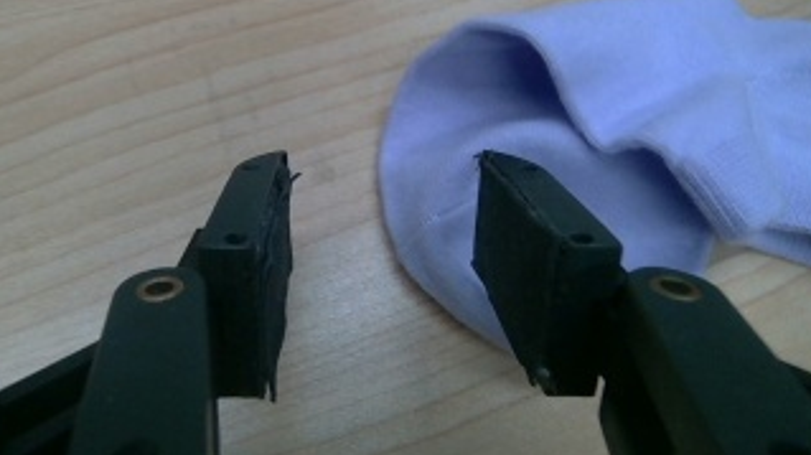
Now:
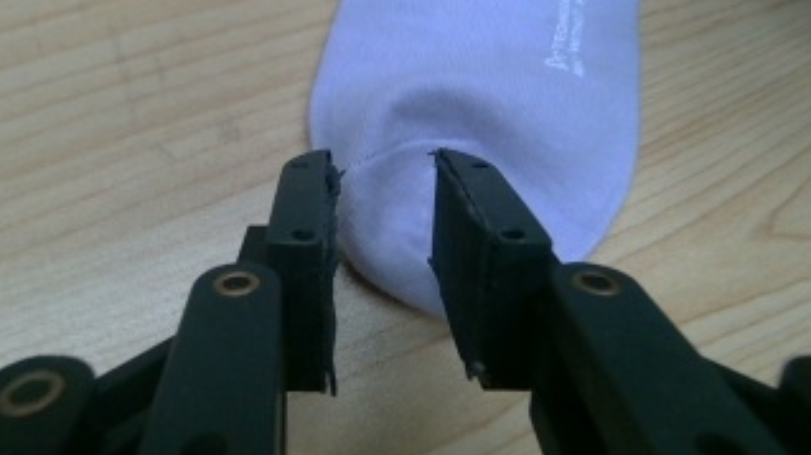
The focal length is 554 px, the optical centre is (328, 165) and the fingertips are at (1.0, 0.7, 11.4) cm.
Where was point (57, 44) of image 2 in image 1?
[151, 83]
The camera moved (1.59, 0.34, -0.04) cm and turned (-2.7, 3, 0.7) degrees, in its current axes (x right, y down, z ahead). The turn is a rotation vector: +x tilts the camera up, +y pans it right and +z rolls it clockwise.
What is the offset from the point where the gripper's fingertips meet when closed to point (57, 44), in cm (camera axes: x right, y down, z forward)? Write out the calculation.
Same point in image 1: (151, 83)
Lens distortion: small
Without the rotation = (151, 83) rotated by (2.7, -3, -0.7) degrees = (116, 57)
Parallax in x = 116 - 57 = 59 px
Pixels from centre = 116 - 328 = -212 px
Depth = (focal length * move right - pixels from centre * move ahead) / parallax = (554 * 1.59 - (-212) * (-0.04)) / 59 = (880.86 - 8.48) / 59 = 872.38 / 59 = 14.8 cm
Right of the camera = (x - centre x) * depth / focal length = (57 - 328) * 14.8 / 554 = -7.2 cm
Down from the camera = (y - centre y) * depth / focal length = (44 - 165) * 14.8 / 554 = -3.2 cm
Offset = (right, down, depth) - fingertips = (-7.2, -3.2, 14.8) - (1.0, 0.7, 11.4) = (-8.2, -3.9, 3.4) cm
Is that point where the fingertips would close? no
